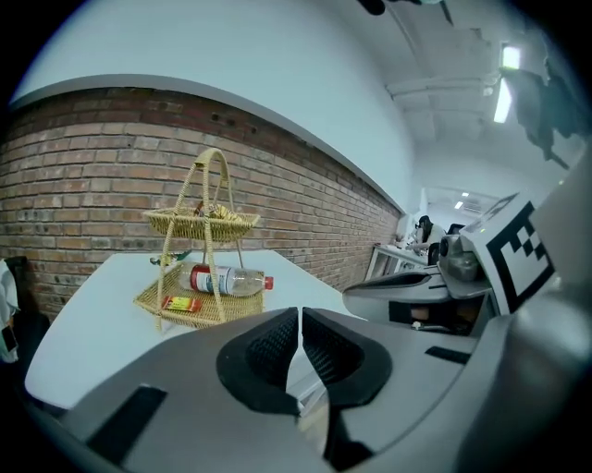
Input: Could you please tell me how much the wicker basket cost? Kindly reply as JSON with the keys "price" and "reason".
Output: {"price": null, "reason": "The price can't be told from the photo."}
Input: How far back from the lens is the point at 284,187 in inches?
Output: Around 30.2 inches.
Input: So how far away from us is the point at 273,229 in this picture in inches?
Output: I'd estimate 31.1 inches.
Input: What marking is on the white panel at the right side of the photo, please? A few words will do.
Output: A black-and-white square marker pattern
Input: Along the viewing direction, how far away is the point at 236,292 in inches?
Output: It's 11.6 inches away.
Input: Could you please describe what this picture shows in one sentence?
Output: A wide-angle view past a robot gripper shows a white table with a two-tiered wicker basket holding a plastic bottle and other small items, in front of a brick wall.
Input: Camera-to-plastic bottle @ 228,278 range in inches?
Output: Approximately 11.2 inches.
